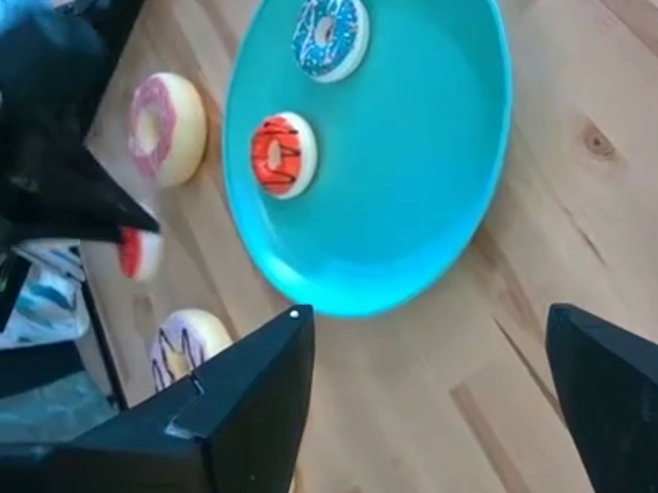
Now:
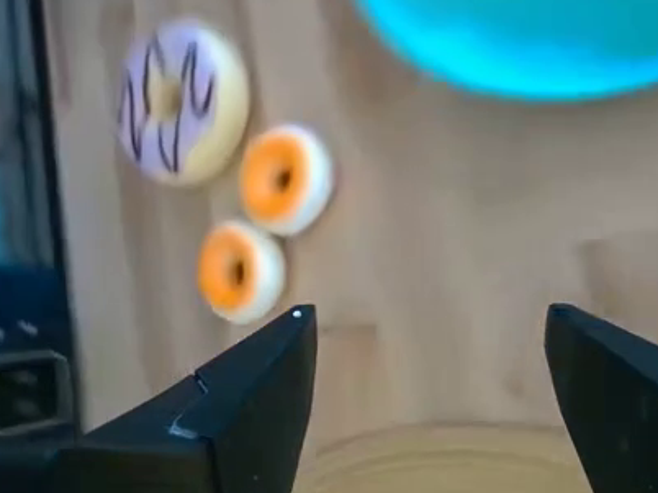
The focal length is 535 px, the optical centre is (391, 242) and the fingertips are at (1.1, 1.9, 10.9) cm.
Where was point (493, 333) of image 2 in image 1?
[429, 472]
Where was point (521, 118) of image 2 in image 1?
[389, 314]
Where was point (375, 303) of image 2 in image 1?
[352, 471]
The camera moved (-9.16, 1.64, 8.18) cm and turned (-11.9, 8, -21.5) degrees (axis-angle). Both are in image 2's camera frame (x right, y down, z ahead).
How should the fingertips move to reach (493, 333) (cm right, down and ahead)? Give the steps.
Match in image 1: (429, 472)
Lens distortion: small
Without the rotation = (429, 472) rotated by (11.9, -8, 21.5) degrees = (293, 338)
Parallax in x = 293 - 493 = -200 px
Pixels from centre = 293 - 391 = -98 px
Depth = (focal length · move right - pixels from centre · move ahead) / parallax = (535 · (-9.16) - (-98) · 8.18) / (-200) = (-4900.6 - (-801.64)) / (-200) = -4098.96 / (-200) = 20.5 cm
Right of the camera = (x - centre x) · depth / focal length = (493 - 391) · 20.5 / 535 = 3.9 cm
Down from the camera = (y - centre y) · depth / focal length = (333 - 242) · 20.5 / 535 = 3.5 cm
Offset = (right, down, depth) - fingertips = (3.9, 3.5, 20.5) - (1.1, 1.9, 10.9) = (2.8, 1.6, 9.6) cm
Between the fingers? no
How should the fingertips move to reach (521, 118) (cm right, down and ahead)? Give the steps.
Match in image 1: (389, 314)
Lens distortion: small
Without the rotation = (389, 314) rotated by (11.9, -8, 21.5) degrees = (310, 185)
Parallax in x = 310 - 521 = -211 px
Pixels from centre = 310 - 391 = -81 px
Depth = (focal length · move right - pixels from centre · move ahead) / parallax = (535 · (-9.16) - (-81) · 8.18) / (-211) = (-4900.6 - (-662.58)) / (-211) = -4238.02 / (-211) = 20.1 cm
Right of the camera = (x - centre x) · depth / focal length = (521 - 391) · 20.1 / 535 = 4.9 cm
Down from the camera = (y - centre y) · depth / focal length = (118 - 242) · 20.1 / 535 = -4.7 cm
Offset = (right, down, depth) - fingertips = (4.9, -4.7, 20.1) - (1.1, 1.9, 10.9) = (3.8, -6.6, 9.2) cm
Between the fingers? no
